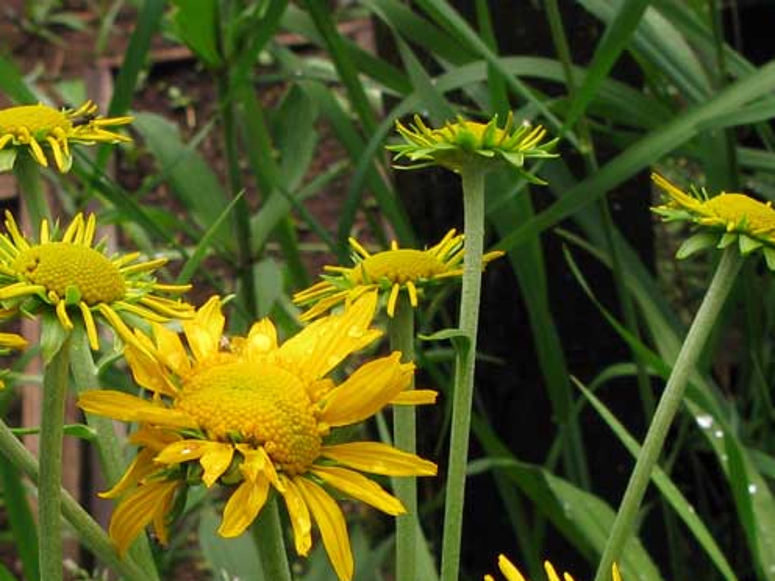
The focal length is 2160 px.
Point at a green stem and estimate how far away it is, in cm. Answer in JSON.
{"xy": [455, 489], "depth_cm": 49.7}
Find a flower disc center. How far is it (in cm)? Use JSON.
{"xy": [255, 411], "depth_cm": 41.5}
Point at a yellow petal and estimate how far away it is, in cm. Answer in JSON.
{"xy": [377, 458], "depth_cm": 42.2}
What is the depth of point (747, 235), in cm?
49.8
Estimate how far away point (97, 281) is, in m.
0.430
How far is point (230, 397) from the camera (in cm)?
41.9
